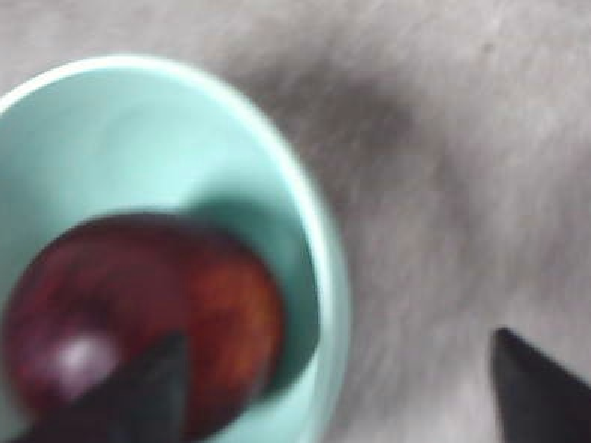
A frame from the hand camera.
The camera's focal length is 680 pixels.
Input: Hey, is the plum at (136, 318) at most 0.03 meters away from the gripper's fingertips if you measure in a straight line? (Y/N)
Output: N
Input: What horizontal direction, left or right, takes the plum at (136, 318) to the bowl at (327, 267) in this picture?
Output: right
Input: Along the gripper's pointing axis, does a displacement of 0.0089 meters leave the fingertips short of the plane level with the bowl at (327, 267)? (Y/N)
Output: Y
